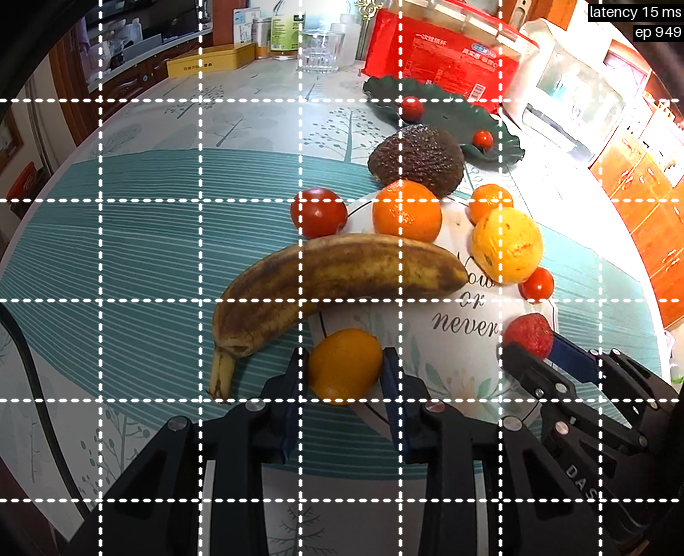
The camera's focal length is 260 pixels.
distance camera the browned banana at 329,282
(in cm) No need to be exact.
12 centimeters from the camera.
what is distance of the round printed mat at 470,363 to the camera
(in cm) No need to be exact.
About 14 centimeters.
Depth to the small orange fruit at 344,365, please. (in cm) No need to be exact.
About 10 centimeters from the camera.
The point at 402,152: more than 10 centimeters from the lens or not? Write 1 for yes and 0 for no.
1
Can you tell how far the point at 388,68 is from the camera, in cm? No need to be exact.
Maybe 34 centimeters.
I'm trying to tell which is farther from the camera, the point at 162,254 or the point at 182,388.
It would be the point at 162,254.
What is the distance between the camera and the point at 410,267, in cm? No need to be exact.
That's 13 centimeters.
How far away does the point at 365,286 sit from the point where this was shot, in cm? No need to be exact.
13 centimeters from the camera.
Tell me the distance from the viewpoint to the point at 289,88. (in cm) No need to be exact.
I'd estimate 30 centimeters.
